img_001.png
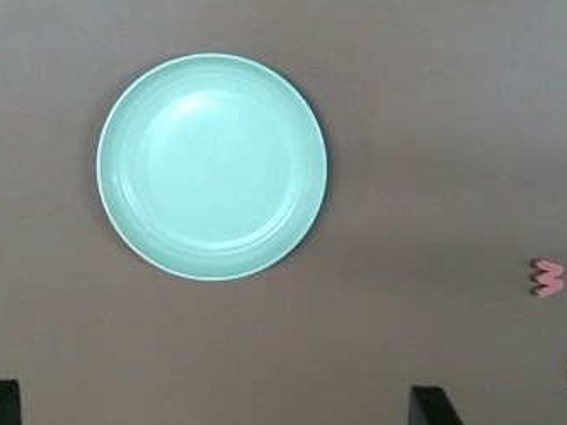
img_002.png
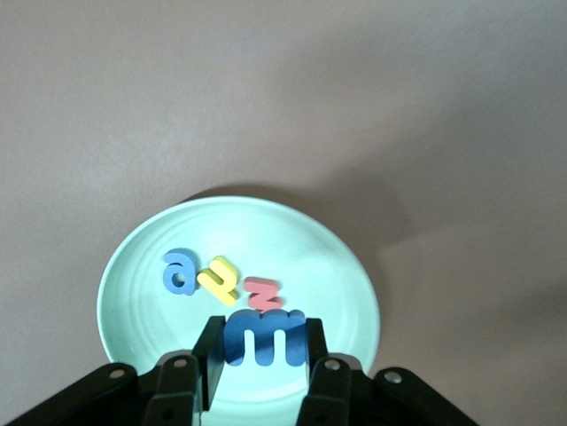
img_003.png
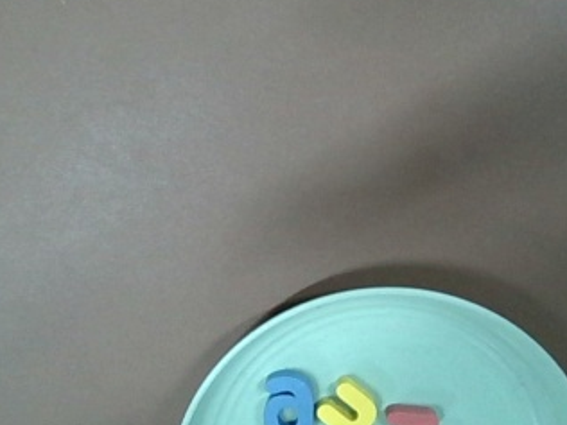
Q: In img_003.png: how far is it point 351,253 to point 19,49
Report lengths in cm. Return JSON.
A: {"answer_cm": 17.7}
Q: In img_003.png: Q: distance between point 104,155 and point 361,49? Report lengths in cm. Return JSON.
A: {"answer_cm": 12.7}
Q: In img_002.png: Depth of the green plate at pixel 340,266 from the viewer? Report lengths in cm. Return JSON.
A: {"answer_cm": 23.6}
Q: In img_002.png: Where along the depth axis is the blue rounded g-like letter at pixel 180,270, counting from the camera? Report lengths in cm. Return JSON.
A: {"answer_cm": 24.5}
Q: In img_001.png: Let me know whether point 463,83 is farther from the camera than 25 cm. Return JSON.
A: {"answer": true}
